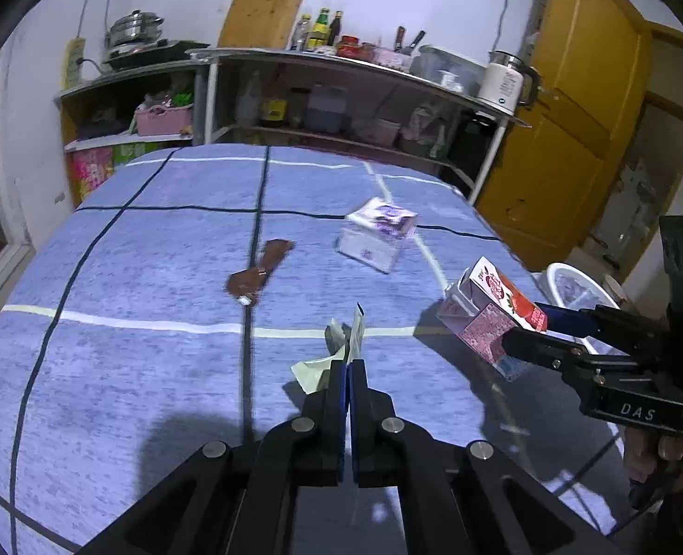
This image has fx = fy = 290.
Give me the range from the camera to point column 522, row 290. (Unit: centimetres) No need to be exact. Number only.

28

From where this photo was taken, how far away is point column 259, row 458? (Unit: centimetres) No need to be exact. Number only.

6

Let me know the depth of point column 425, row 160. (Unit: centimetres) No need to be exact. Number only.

125

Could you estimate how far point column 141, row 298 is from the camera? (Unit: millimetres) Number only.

171

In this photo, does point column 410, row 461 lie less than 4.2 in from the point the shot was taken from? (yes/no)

yes

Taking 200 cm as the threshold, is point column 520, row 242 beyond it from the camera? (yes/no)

no

